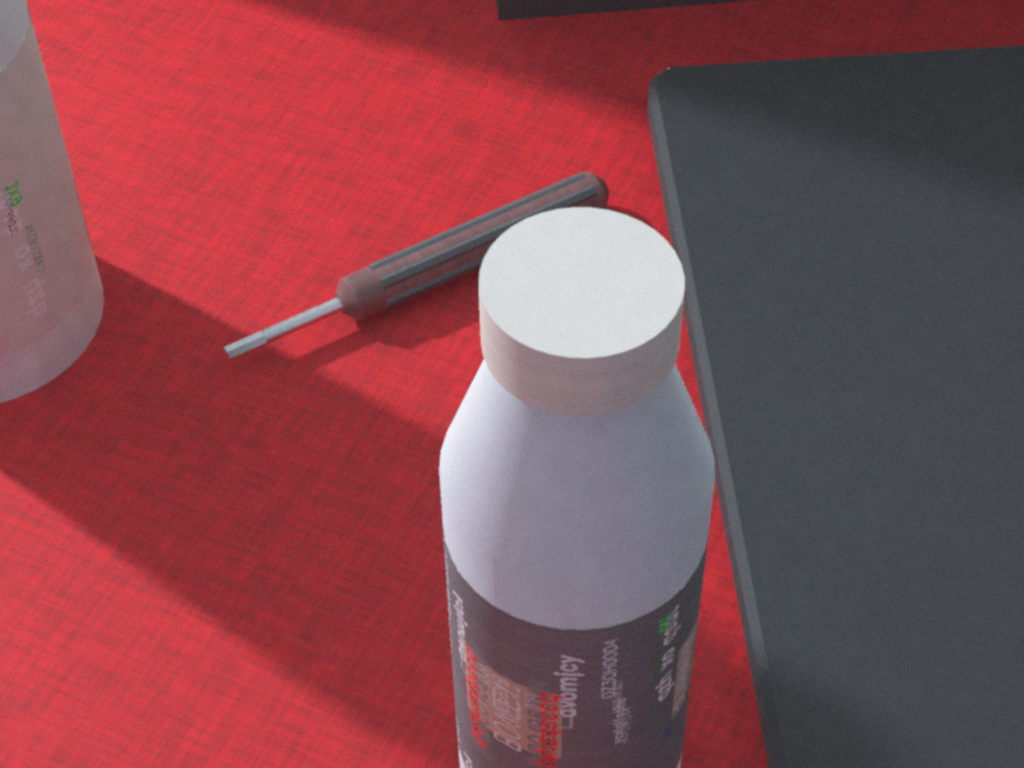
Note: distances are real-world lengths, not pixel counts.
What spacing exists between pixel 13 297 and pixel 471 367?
0.109 m

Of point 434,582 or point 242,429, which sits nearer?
point 434,582

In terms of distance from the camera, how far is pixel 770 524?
0.405 m

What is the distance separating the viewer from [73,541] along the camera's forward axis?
16.48 inches

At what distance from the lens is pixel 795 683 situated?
37.9 cm

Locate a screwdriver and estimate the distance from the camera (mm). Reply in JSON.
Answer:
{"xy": [432, 260], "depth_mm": 458}

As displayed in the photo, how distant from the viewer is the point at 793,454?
41.7cm

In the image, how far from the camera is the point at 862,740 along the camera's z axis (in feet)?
1.215

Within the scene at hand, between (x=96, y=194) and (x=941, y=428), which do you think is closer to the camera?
(x=941, y=428)

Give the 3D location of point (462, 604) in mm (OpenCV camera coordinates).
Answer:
(-8, 37, 314)

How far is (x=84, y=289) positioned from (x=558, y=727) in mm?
185

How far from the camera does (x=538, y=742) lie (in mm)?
331

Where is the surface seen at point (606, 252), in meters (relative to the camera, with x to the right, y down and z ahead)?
(0.014, -0.019, 0.273)

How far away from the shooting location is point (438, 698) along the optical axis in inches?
15.41

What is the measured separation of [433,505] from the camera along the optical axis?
1.390ft

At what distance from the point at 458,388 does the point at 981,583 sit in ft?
0.430

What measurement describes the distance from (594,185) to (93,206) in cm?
13.2

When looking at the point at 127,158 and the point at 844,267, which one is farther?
the point at 127,158
